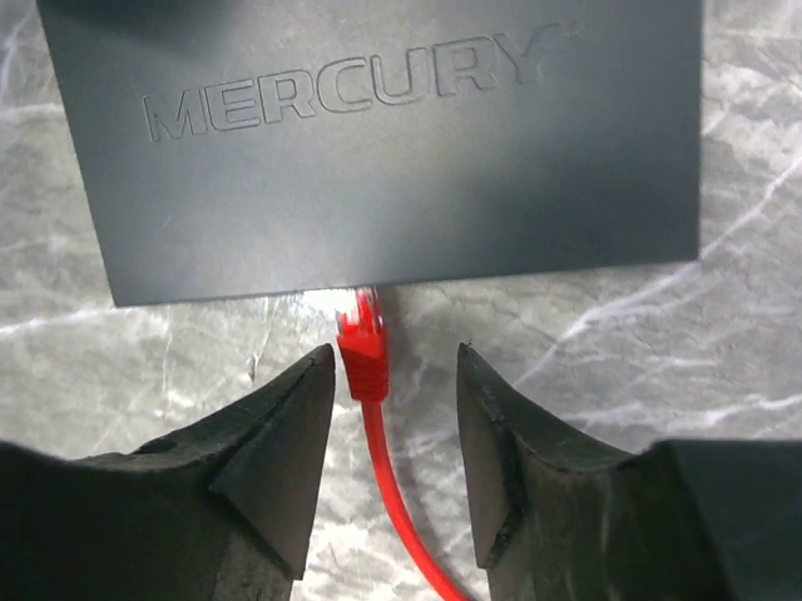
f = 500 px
the red plug side-to-side offset ... 0.9cm left
